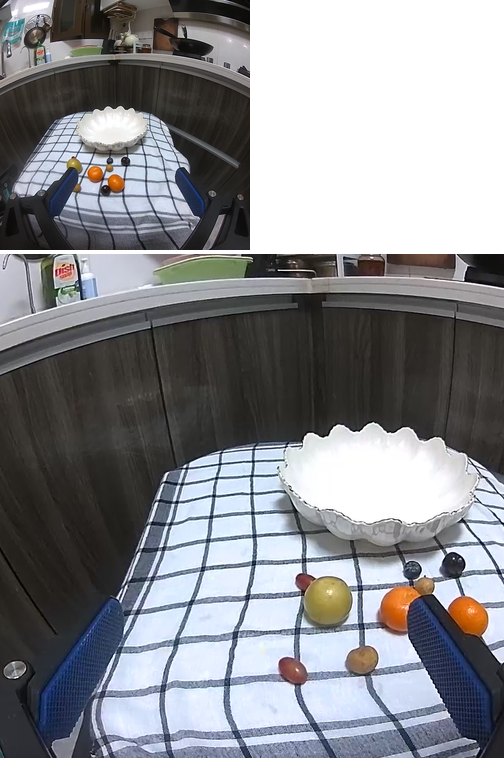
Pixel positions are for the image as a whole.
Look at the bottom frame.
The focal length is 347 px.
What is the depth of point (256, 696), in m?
0.263
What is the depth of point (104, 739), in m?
0.216
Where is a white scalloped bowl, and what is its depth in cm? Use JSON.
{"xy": [377, 483], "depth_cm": 53.2}
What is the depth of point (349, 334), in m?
0.748
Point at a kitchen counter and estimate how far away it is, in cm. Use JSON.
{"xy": [212, 290], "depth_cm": 57.8}
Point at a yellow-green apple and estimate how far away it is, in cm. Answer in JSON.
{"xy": [327, 601], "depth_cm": 31.0}
